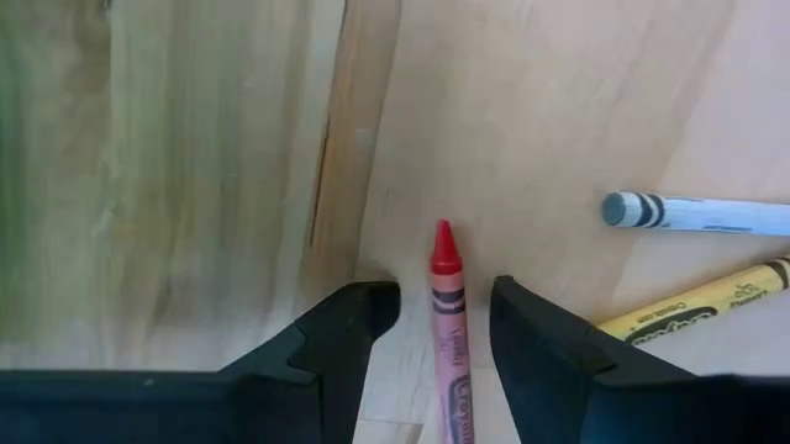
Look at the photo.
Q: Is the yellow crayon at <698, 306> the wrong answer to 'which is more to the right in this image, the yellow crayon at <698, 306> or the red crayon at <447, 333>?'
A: No
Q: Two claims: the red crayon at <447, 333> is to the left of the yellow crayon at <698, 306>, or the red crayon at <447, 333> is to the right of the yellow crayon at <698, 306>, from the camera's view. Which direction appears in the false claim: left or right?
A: Right
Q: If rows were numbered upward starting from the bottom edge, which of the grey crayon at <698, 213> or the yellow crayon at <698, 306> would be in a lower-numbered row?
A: The yellow crayon
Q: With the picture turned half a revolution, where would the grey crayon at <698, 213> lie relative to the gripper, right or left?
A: Left
